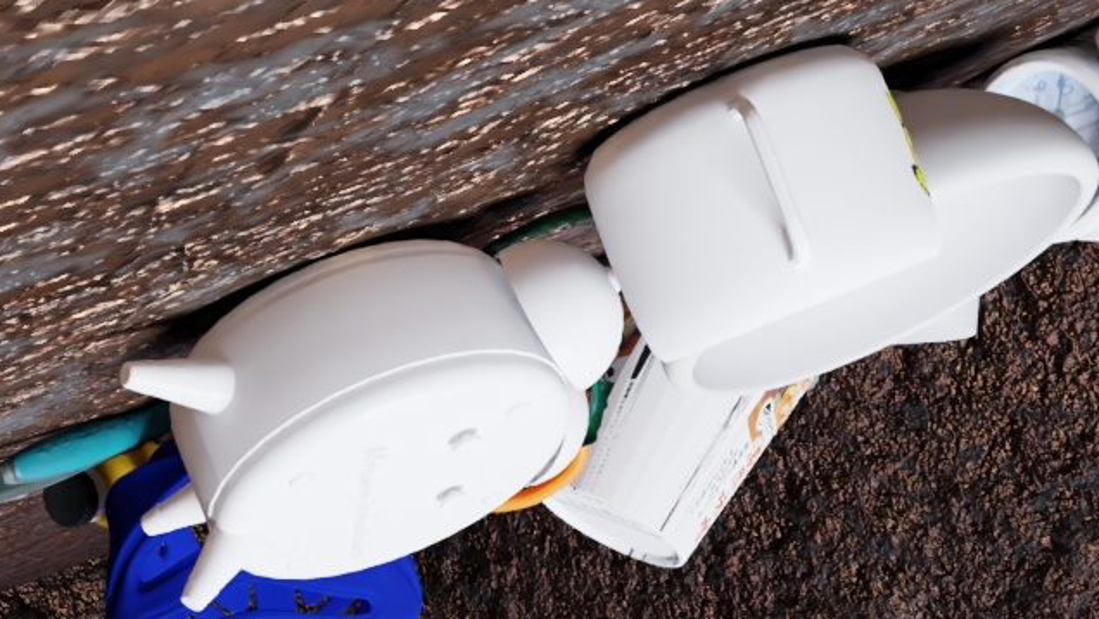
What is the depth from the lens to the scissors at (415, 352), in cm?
58.2
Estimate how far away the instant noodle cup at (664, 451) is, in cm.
82.8
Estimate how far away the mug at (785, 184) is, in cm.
46.2
